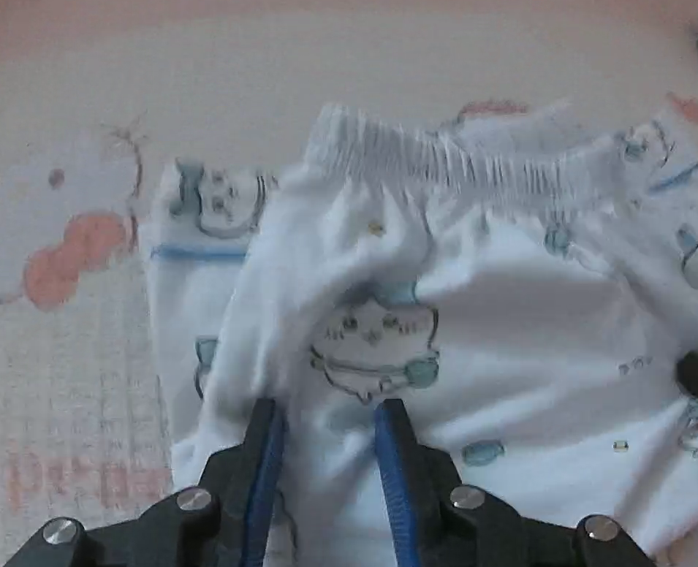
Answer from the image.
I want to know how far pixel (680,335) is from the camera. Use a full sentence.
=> Measured from the camera, pixel (680,335) is 0.143 m away.
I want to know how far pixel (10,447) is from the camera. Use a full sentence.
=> Measured from the camera, pixel (10,447) is 0.124 m away.
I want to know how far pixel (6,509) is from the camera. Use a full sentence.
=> Measured from the camera, pixel (6,509) is 0.112 m away.
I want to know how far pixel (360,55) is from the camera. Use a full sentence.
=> Measured from the camera, pixel (360,55) is 0.236 m away.
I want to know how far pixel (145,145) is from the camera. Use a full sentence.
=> Measured from the camera, pixel (145,145) is 0.191 m away.
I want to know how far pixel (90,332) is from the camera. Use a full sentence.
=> Measured from the camera, pixel (90,332) is 0.149 m away.
